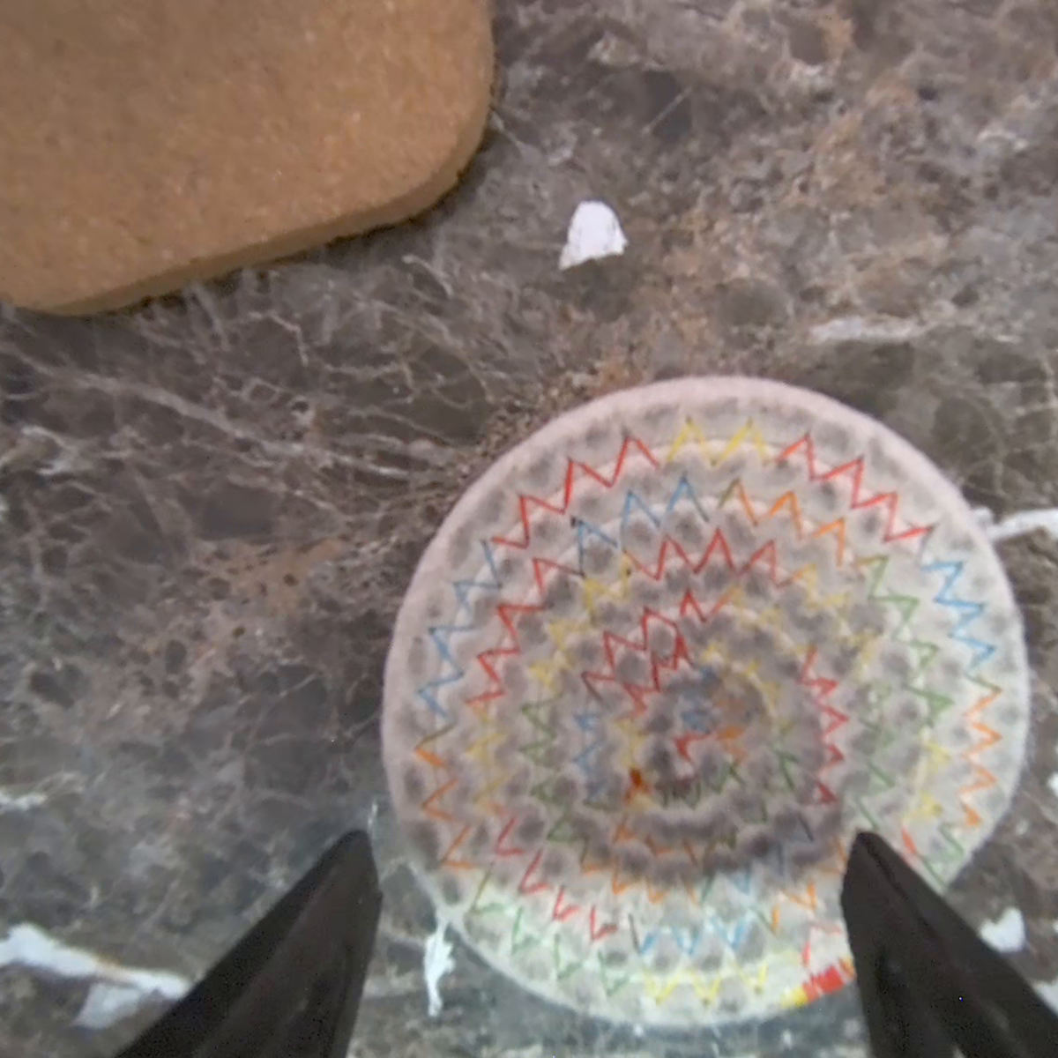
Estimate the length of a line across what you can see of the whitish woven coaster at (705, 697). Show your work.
Actual size: about 10.8 cm
Opposite edges: (478, 950), (915, 448)
Apparent size = sqrt((915 - 478)^2 + (950 - 448)^2) = 666 px
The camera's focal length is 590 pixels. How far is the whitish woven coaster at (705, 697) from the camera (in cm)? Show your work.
Distance = focal length * actual size / apparent size = 590 * 10.8 / 666 = 9.6 cm
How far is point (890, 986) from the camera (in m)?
0.082
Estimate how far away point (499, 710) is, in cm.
9.8
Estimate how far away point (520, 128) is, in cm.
9.0
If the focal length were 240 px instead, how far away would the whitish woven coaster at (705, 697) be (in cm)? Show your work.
Distance = focal length * actual size / apparent size = 240 * 10.8 / 666 = 3.9 cm
